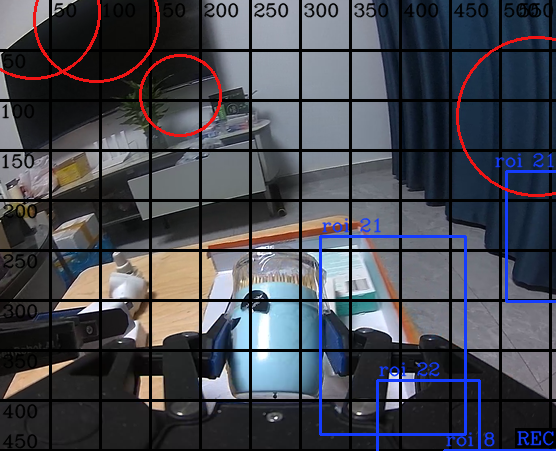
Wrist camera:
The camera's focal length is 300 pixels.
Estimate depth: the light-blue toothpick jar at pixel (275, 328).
0.11 metres
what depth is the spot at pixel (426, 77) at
1.06 metres
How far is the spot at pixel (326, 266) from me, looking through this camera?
0.37 metres
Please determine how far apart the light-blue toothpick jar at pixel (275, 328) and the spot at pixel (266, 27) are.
1.70 metres
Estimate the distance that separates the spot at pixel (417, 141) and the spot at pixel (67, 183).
1.92 metres
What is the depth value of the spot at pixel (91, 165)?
1.59 metres
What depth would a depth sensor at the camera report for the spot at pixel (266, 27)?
1.39 metres
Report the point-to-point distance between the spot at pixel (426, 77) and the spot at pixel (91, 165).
1.86 metres
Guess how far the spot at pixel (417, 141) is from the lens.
1.34 metres
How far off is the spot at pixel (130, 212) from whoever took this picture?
1.46 metres
